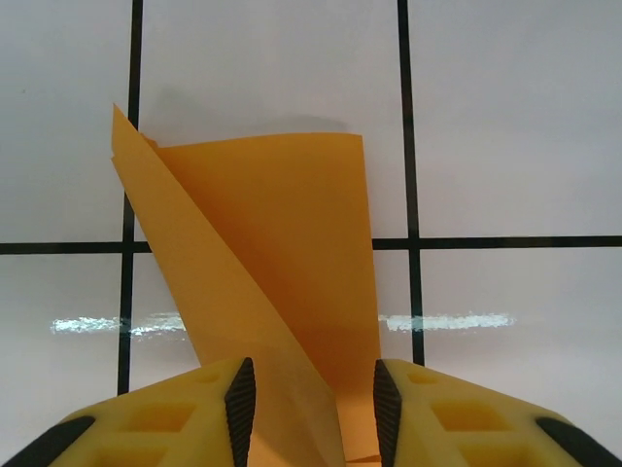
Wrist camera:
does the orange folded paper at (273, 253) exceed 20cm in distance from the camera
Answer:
No
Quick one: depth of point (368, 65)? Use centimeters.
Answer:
About 14.1cm
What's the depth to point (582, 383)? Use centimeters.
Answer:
About 13.0cm
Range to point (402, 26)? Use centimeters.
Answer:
About 14.3cm
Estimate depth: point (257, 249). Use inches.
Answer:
About 5.1in
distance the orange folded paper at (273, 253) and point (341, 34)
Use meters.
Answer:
About 0.085m
